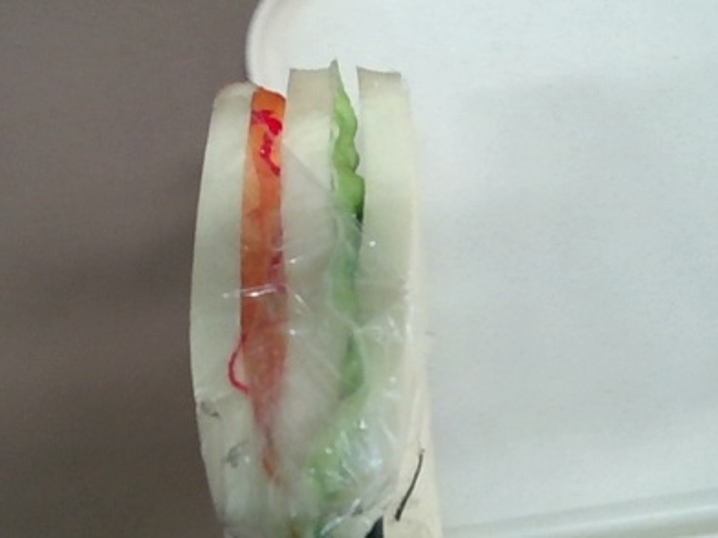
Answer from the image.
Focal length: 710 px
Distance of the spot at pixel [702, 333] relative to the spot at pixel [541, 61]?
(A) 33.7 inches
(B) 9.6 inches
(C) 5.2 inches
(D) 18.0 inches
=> C
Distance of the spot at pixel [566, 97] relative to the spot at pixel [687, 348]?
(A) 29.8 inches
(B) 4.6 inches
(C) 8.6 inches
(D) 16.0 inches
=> B
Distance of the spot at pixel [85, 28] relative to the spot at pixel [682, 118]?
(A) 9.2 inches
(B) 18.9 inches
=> A
